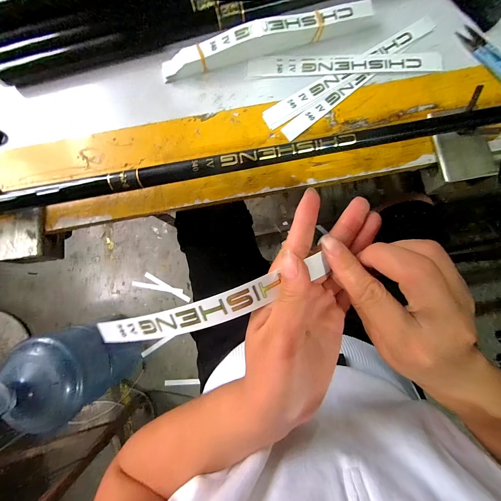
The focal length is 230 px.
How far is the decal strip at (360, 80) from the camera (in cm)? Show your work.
Opposite edges: (282, 134), (430, 18)
Real span ≈ 22.5 cm
Span in pixels = √((430 − 282)² + (134 − 18)²) = 188 px
Distance = focal length × real span ÷ span in pixels = 230 × 22.5 ÷ 188 = 27.5 cm
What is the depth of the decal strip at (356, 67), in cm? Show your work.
Opposite edges: (247, 67), (442, 63)
Real span ≈ 23.7 cm
Span in pixels = √((442 − 247)² + (67 − 63)²) = 195 px
Distance = focal length × real span ÷ span in pixels = 230 × 23.7 ÷ 195 = 28.0 cm
